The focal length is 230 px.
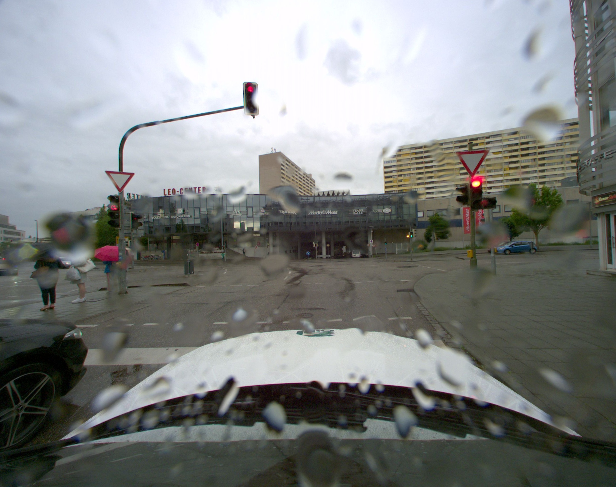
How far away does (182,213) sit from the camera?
42.3 meters

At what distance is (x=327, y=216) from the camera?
4730 cm

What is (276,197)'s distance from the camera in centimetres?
4502

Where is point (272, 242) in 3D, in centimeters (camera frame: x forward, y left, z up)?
(4754, 821, -11)

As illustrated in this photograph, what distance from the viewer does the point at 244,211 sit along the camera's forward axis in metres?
43.3

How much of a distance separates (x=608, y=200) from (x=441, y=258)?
1389 cm

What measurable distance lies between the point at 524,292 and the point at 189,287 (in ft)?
36.3

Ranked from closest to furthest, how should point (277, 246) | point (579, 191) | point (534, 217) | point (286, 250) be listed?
point (579, 191)
point (534, 217)
point (277, 246)
point (286, 250)

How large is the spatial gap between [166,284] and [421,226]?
172 feet

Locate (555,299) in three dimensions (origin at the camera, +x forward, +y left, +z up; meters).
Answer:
(5.44, -5.74, -1.33)

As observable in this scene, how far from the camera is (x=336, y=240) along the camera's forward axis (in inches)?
2283

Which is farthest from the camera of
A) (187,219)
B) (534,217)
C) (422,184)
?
(187,219)

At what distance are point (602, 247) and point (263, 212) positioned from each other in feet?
134

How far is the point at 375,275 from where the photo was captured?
1144 centimetres

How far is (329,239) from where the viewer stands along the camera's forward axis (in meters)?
58.6

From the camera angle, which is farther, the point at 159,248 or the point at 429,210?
the point at 429,210

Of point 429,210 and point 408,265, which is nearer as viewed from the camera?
point 408,265

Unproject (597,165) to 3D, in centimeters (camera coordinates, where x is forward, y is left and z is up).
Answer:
(911, -1126, 299)

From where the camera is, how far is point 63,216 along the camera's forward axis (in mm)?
70680

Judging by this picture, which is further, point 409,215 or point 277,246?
point 277,246

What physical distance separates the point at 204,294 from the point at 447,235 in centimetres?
4809

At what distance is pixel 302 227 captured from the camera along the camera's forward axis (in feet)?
152

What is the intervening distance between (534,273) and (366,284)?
297 inches
